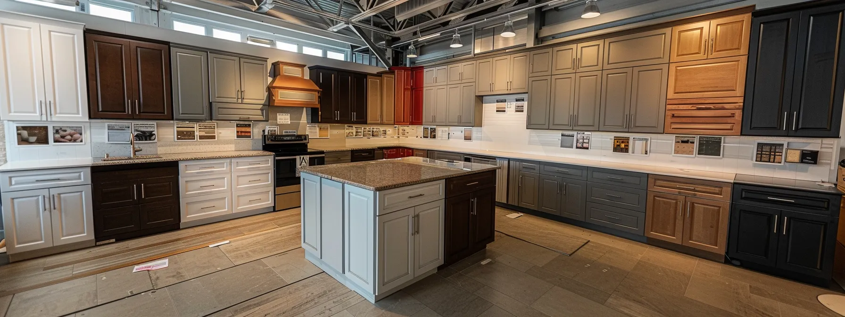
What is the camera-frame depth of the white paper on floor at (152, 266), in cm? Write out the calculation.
Edges: (132, 271), (168, 262)
True size across the line of sight ≈ 35.8 cm
Size in pixels = √((168 - 132)² + (271 - 262)²) = 37 px
Focal length ≈ 340 px
Depth = focal length × true size / size in pixels = 340 × 35.8 / 37 = 329.0 cm
